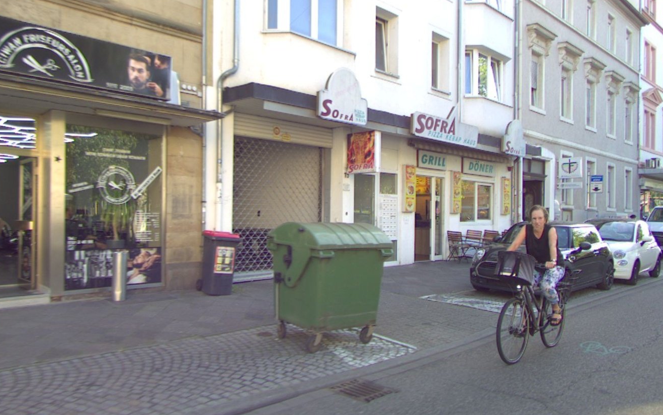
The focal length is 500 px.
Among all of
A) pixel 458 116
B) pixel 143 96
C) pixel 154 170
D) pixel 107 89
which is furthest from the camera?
pixel 458 116

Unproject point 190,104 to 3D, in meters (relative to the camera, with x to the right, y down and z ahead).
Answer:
(-2.19, -1.53, 7.58)

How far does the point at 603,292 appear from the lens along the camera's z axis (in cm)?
1079

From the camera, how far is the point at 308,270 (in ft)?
19.2

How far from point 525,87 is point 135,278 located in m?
16.0

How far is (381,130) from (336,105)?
1.83m

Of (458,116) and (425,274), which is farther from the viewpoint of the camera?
(458,116)

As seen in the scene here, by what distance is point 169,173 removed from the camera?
8531 mm

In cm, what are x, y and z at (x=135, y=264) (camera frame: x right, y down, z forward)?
(-326, 92, 805)

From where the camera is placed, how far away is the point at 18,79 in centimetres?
583

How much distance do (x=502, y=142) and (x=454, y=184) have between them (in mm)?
1784

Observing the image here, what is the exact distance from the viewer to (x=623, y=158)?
2729 centimetres

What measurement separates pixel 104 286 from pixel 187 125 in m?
3.04

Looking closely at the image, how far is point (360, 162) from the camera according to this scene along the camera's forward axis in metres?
11.6

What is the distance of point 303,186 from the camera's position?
1256 cm

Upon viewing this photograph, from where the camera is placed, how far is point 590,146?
23.7 meters

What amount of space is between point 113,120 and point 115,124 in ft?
0.22

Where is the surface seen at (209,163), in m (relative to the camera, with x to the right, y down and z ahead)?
(-2.27, -0.78, 9.13)

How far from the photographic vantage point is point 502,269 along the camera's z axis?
567cm

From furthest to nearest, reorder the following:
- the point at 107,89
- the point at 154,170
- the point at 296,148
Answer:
the point at 296,148 → the point at 154,170 → the point at 107,89

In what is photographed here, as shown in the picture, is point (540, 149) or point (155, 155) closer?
point (155, 155)

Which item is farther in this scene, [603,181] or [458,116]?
[603,181]

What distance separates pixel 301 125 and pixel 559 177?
13794 mm
